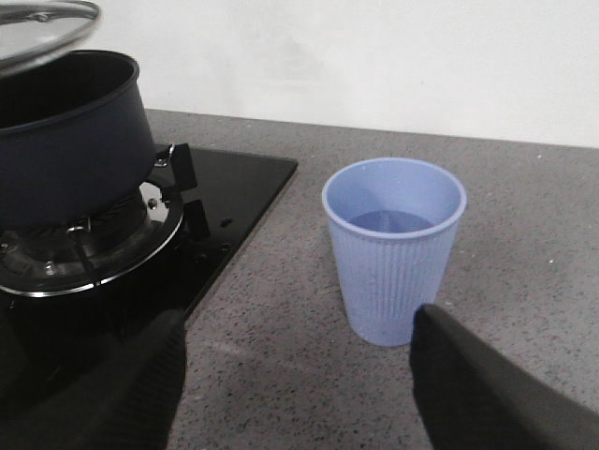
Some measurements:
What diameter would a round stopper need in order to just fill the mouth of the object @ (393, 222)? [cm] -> 7.7
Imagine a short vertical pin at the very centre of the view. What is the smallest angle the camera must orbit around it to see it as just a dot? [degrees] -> 52
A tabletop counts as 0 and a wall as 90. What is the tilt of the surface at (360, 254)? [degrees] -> 84
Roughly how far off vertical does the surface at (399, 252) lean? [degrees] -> 7
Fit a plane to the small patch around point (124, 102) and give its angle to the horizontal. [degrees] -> 81
